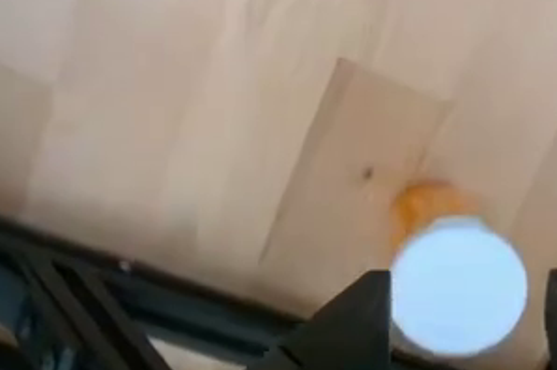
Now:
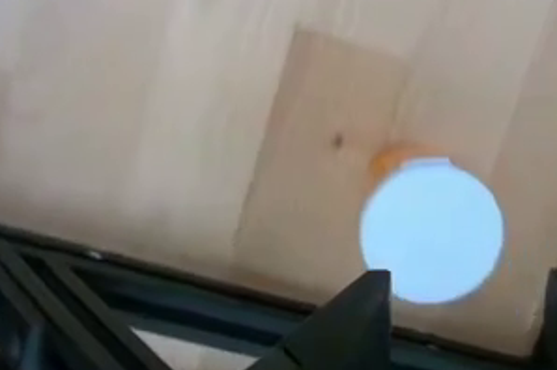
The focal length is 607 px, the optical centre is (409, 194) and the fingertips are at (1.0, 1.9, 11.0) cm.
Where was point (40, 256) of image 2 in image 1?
[71, 267]
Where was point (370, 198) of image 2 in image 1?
[399, 251]
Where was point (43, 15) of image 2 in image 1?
[89, 30]
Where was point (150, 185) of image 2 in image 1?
[181, 202]
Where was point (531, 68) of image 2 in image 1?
out of view
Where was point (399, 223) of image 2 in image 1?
[424, 277]
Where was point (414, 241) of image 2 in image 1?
[437, 295]
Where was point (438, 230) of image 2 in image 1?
[462, 286]
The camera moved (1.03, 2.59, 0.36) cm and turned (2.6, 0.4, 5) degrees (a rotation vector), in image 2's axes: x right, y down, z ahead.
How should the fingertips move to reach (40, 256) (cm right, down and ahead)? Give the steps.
In image 1: (71, 267)
Lens distortion: small
Corrected for the turn = (71, 267) rotated by (-2.6, -0.4, -5) degrees = (72, 325)
Parallax in y = 325 - 256 = 69 px
Pixels from centre = 325 - 194 = 131 px
Depth = (focal length × move down - pixels from centre × move ahead) / parallax = (607 × 2.59 - 131 × 0.36) / 69 = (1572.13 - 47.16) / 69 = 1524.97 / 69 = 22.1 cm
Right of the camera = (x - centre x) × depth / focal length = (40 - 409) × 22.1 / 607 = -13.4 cm
Down from the camera = (y - centre y) × depth / focal length = (256 - 194) × 22.1 / 607 = 2.3 cm
Offset = (right, down, depth) - fingertips = (-13.4, 2.3, 22.1) - (1.0, 1.9, 11.0) = (-14.4, 0.4, 11.1) cm
Is that point where the fingertips would close? no
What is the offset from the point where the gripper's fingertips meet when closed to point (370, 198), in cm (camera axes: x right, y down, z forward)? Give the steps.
In image 1: (399, 251)
Lens distortion: small
Corrected for the turn = (399, 251) rotated by (-2.6, -0.4, -5) degrees = (401, 280)
Parallax in y = 280 - 198 = 82 px
Pixels from centre = 280 - 194 = 86 px
Depth = (focal length × move down - pixels from centre × move ahead) / parallax = (607 × 2.59 - 86 × 0.36) / 82 = (1572.13 - 30.96) / 82 = 1541.17 / 82 = 18.8 cm
Right of the camera = (x - centre x) × depth / focal length = (370 - 409) × 18.8 / 607 = -1.2 cm
Down from the camera = (y - centre y) × depth / focal length = (198 - 194) × 18.8 / 607 = 0.1 cm
Offset = (right, down, depth) - fingertips = (-1.2, 0.1, 18.8) - (1.0, 1.9, 11.0) = (-2.2, -1.8, 7.8) cm
Is that point where the fingertips would close? no
